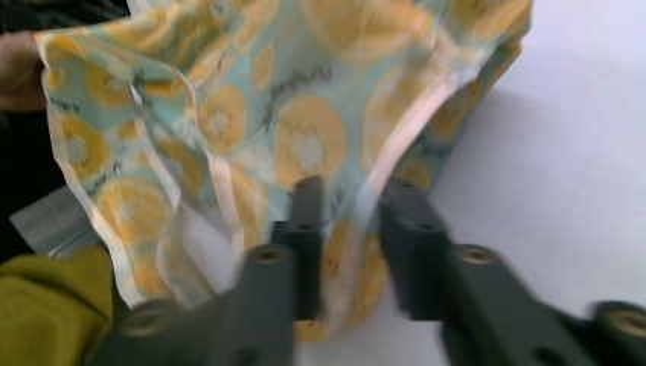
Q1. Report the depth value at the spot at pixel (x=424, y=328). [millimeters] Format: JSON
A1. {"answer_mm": 146}

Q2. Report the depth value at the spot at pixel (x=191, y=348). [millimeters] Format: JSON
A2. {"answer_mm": 54}

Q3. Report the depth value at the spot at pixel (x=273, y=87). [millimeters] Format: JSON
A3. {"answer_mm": 169}

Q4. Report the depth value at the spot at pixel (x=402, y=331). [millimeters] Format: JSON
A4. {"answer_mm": 147}

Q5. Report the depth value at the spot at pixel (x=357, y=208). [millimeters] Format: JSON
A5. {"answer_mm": 106}

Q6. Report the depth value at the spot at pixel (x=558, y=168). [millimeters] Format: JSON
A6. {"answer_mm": 188}

